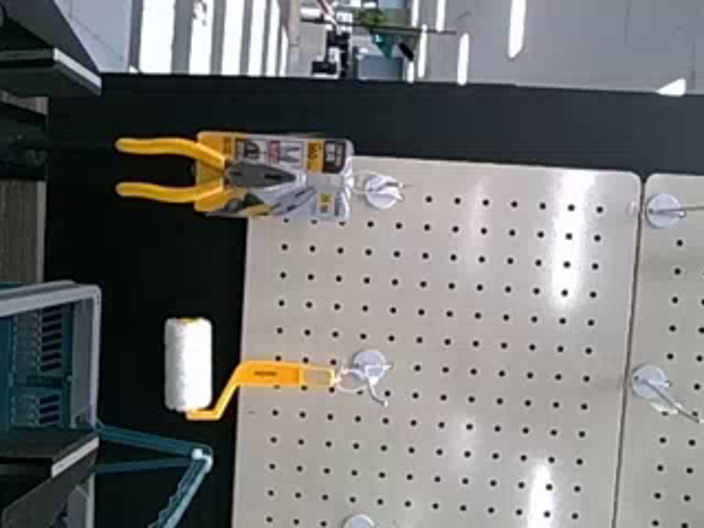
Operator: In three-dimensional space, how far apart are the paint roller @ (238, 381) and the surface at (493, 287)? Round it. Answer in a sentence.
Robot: The distance is about 0.27 metres.
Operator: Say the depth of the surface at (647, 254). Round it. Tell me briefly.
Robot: Depth: 0.49 metres.
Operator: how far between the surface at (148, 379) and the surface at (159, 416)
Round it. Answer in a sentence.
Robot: It's about 0.04 metres.
